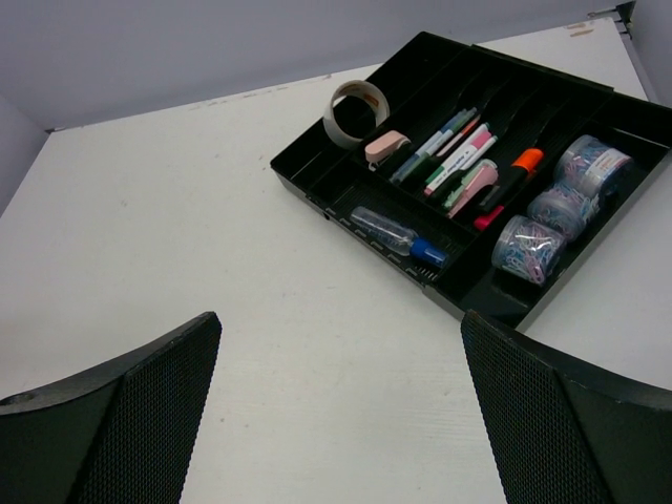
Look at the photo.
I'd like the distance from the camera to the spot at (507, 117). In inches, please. roughly 21.7 in
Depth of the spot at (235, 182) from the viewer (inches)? roughly 25.7 in
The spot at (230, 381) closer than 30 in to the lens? yes
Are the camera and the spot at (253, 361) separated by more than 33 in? no
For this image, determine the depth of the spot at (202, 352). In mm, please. roughly 129 mm
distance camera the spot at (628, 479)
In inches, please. roughly 2.5 in
